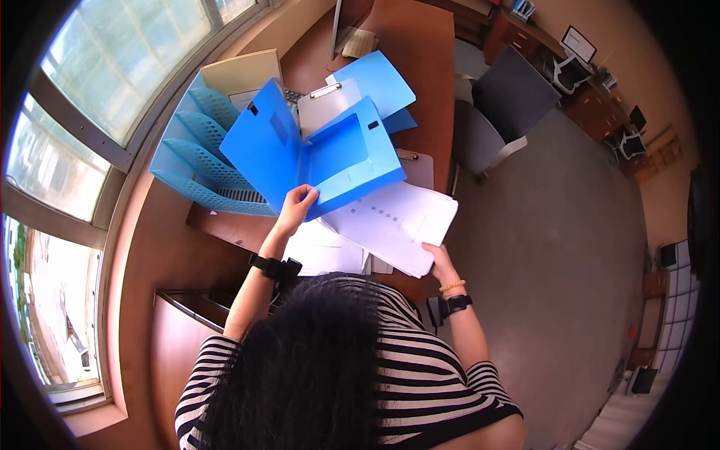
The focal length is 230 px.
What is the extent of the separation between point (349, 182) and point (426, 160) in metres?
0.385

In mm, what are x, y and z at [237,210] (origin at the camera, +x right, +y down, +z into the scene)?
(-351, -40, 629)

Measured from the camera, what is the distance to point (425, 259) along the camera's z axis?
509mm

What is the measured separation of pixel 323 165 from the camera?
0.635m

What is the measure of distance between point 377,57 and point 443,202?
56.0 centimetres

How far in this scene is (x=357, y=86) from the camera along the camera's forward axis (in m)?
0.679

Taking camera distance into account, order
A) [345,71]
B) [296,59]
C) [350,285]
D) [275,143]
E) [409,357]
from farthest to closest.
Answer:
[296,59] → [345,71] → [275,143] → [350,285] → [409,357]

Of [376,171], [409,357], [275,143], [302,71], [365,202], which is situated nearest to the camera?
[409,357]

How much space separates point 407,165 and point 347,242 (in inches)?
11.94

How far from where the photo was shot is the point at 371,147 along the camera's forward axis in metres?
0.457

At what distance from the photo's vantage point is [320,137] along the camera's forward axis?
26.33 inches

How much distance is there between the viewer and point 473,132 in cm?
130.6

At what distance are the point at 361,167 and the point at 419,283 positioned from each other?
0.389 meters

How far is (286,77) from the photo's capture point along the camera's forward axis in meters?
1.037

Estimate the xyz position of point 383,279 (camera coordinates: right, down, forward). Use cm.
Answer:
(8.1, 15.5, 62.3)

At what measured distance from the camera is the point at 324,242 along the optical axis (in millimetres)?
609

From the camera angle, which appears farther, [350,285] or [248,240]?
[248,240]

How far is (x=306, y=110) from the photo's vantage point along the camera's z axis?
0.725 metres

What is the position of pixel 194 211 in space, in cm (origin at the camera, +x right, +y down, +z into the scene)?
(-55.6, -4.3, 65.7)

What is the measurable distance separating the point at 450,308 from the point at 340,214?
1.198 feet

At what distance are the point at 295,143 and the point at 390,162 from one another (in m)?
0.336

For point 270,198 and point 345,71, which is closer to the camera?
point 270,198
